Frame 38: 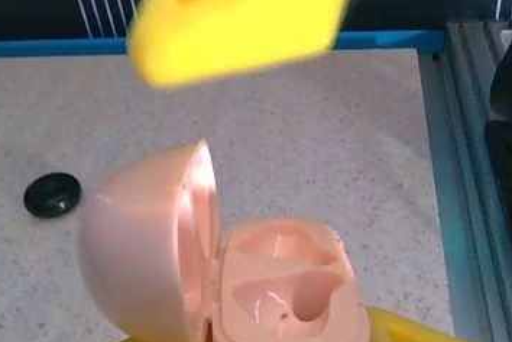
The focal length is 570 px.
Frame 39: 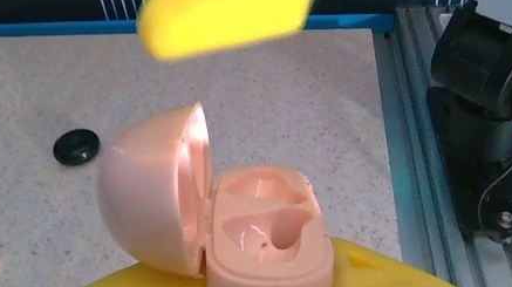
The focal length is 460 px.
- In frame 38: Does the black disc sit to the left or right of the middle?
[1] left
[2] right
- 1
